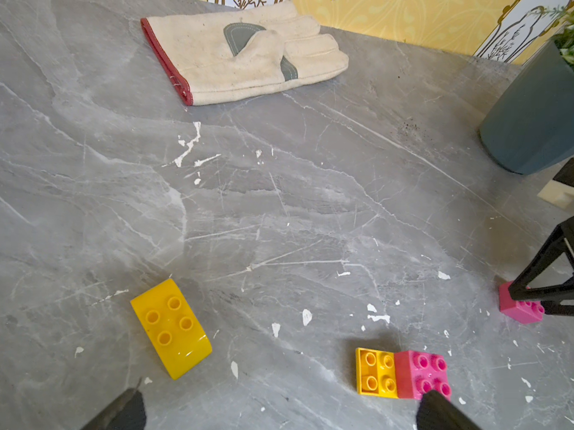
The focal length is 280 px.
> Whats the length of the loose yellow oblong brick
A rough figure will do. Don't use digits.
Sixty millimetres.
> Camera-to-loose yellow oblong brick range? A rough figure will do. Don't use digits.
One hundred ninety-six millimetres.
